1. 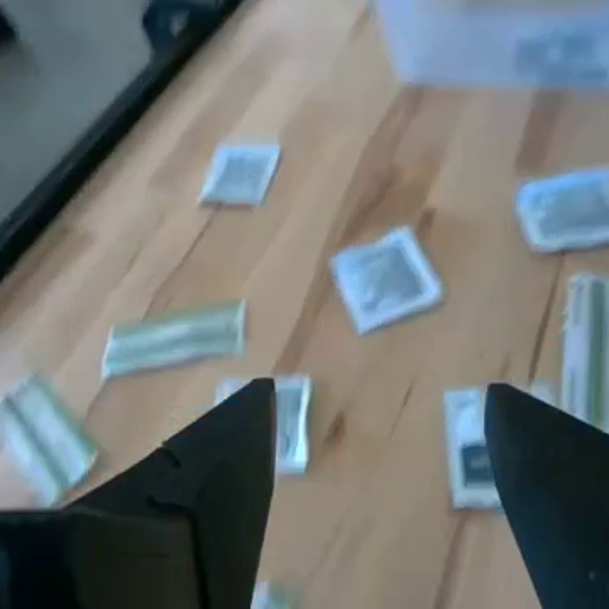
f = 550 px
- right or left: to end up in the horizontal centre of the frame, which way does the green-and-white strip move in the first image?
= right
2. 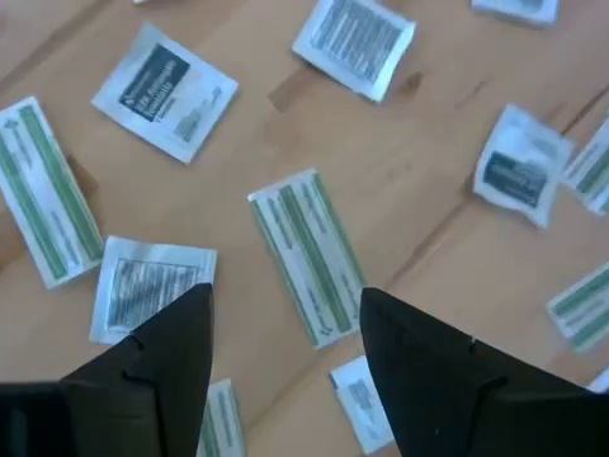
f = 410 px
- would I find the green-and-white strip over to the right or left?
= left
